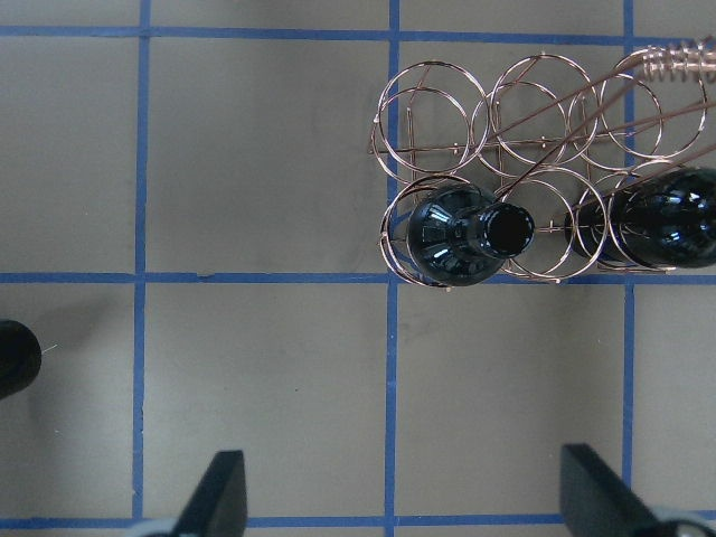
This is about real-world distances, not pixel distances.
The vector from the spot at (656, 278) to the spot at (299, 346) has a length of 0.36 m.
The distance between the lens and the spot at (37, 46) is 0.49 m.
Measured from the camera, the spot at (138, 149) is 0.50 m away.
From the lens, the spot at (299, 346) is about 0.51 m away.
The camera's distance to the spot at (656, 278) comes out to 0.52 m.
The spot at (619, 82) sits 0.52 m from the camera.
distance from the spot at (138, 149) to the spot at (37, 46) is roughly 0.14 m
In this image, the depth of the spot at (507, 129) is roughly 0.51 m.
